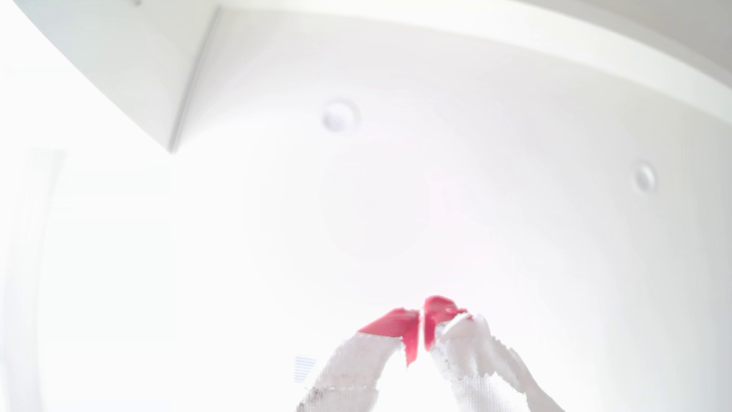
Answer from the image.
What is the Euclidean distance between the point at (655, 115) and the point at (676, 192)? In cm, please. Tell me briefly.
Measured point to point, the point at (655, 115) and the point at (676, 192) are 14.8 centimeters apart.
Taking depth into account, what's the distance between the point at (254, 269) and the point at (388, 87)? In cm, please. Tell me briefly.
The distance from the point at (254, 269) to the point at (388, 87) is 33.7 centimeters.
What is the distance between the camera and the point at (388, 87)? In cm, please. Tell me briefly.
The point at (388, 87) appears at a camera distance of 69.4 centimeters.
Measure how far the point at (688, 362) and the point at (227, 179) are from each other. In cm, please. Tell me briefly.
Measured point to point, the point at (688, 362) and the point at (227, 179) are 87.4 centimeters apart.
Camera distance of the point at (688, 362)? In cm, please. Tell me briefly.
Looking through the camera, the point at (688, 362) is about 65.6 centimeters away.
